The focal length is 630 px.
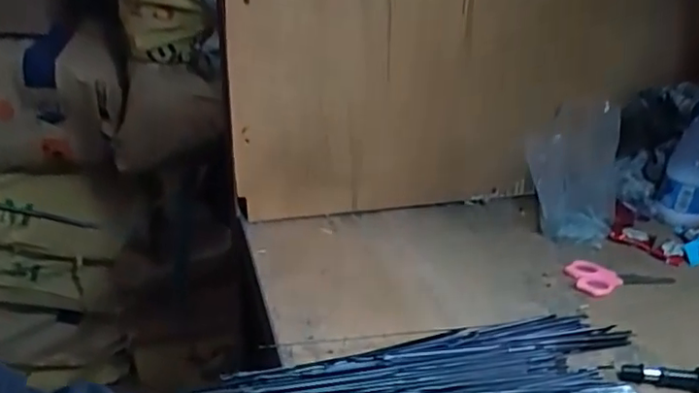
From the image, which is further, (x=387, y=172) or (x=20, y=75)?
(x=20, y=75)

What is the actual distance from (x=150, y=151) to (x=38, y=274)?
1.059ft

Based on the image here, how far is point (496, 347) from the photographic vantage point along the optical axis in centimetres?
50.4

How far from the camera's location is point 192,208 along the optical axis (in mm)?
1104

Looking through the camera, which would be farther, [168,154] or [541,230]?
[168,154]

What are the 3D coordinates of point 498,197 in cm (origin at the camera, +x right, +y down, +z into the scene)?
(19.9, 0.3, 83.2)

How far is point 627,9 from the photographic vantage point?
32.97 inches

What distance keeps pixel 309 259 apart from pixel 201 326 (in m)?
0.545

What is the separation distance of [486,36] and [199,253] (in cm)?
64.6

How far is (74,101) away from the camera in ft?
3.422

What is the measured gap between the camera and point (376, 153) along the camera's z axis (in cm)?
69.0

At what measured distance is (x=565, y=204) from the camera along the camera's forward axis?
0.768 m

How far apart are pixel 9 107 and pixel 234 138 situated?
1.761 ft

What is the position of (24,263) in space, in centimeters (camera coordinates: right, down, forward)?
(-59.9, 12.8, 117.2)

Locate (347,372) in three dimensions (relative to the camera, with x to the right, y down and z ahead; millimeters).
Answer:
(-2, 133, 460)

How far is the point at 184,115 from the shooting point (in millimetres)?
1117

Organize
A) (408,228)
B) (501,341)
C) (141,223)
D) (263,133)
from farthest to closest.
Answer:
(141,223) > (408,228) > (263,133) > (501,341)

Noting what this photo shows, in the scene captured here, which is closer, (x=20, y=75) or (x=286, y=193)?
(x=286, y=193)

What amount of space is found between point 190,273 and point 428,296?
24.55 inches

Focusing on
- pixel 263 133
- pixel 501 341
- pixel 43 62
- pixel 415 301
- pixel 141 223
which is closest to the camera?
pixel 501 341

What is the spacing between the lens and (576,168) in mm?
765

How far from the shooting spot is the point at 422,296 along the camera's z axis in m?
0.618

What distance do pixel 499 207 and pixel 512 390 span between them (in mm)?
392
